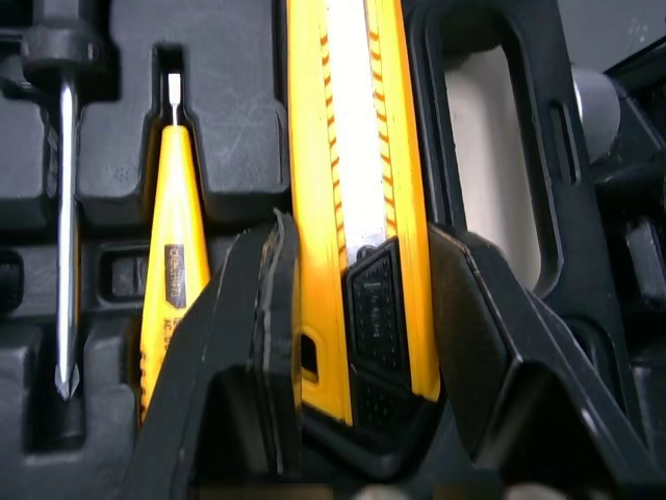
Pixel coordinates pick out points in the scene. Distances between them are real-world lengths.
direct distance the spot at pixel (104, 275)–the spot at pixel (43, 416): 3.2 centimetres.
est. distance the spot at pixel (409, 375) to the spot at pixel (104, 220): 7.9 centimetres.
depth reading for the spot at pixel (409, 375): 8.7 centimetres.
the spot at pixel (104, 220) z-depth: 9.6 centimetres.
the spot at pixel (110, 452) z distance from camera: 8.6 centimetres.
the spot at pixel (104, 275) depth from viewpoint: 9.8 centimetres.
